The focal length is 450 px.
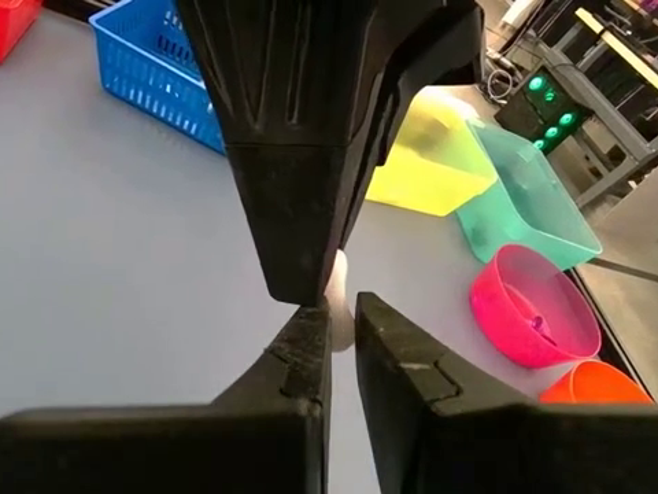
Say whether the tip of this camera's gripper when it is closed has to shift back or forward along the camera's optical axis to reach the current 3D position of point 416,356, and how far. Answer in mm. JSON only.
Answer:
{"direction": "back", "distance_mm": 36}

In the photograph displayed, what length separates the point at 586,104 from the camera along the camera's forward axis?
3.088 m

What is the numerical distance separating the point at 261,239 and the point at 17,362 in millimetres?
184

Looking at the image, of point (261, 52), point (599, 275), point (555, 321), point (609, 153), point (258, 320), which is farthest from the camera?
point (609, 153)

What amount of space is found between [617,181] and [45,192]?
3.455 m

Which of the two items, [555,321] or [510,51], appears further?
[510,51]

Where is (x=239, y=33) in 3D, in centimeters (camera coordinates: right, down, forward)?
(-1.9, -4.4, 9.1)

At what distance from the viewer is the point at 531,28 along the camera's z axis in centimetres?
385.0

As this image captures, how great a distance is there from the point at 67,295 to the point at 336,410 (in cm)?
17.6

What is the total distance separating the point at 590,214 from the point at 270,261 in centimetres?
359.9

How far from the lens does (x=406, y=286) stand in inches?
15.66

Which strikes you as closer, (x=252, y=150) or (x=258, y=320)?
(x=252, y=150)

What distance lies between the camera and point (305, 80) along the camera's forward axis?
0.091 metres

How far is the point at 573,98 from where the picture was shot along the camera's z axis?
3.109 m

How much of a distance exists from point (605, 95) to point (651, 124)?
0.404m

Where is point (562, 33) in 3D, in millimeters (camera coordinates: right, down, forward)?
(1749, -1602, 3451)

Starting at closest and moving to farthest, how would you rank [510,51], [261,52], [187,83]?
[261,52] → [187,83] → [510,51]

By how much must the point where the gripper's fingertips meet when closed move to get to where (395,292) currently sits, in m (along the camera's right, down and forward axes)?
(0.053, 0.021, 0.275)

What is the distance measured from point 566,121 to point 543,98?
0.244 m

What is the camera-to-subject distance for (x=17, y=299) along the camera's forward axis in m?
0.228

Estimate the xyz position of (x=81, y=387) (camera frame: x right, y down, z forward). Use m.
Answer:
(-0.127, 0.072, 0.219)

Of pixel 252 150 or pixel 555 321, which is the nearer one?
pixel 252 150

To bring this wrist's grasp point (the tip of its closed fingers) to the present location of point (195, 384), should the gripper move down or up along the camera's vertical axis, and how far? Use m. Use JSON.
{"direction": "down", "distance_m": 0.061}

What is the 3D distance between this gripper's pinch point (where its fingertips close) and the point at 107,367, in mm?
178

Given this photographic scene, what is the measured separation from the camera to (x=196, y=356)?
26.1 centimetres

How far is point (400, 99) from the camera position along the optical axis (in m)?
0.117

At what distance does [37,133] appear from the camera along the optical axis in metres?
0.299
